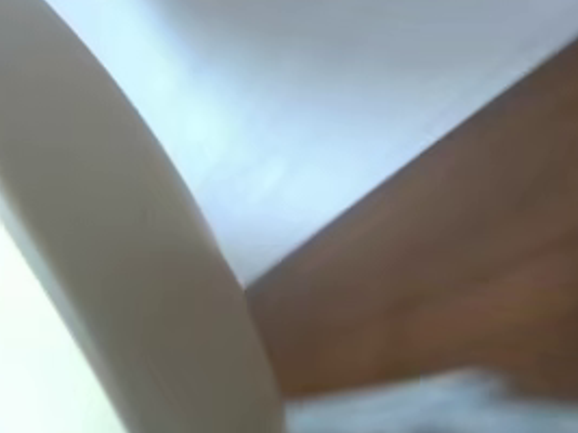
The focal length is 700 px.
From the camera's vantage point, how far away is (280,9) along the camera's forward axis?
38.0 cm

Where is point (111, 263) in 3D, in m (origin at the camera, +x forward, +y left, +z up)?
(0.064, 0.016, -0.004)

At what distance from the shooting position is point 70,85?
2.88 inches

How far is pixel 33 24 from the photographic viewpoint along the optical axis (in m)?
0.075

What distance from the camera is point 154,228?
0.073 m

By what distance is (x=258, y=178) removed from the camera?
0.552 m

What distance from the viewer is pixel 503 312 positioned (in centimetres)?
42.7

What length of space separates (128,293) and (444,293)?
0.438 m

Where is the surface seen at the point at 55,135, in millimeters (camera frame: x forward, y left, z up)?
(67, 22, 8)

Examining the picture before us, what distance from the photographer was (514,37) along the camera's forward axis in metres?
0.400

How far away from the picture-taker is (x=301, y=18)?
0.387 m

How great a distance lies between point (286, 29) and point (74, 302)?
0.354m

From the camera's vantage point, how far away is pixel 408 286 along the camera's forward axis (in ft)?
1.728

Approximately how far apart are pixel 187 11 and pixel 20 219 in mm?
345

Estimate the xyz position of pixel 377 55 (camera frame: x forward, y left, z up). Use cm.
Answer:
(41.7, -5.2, 9.4)
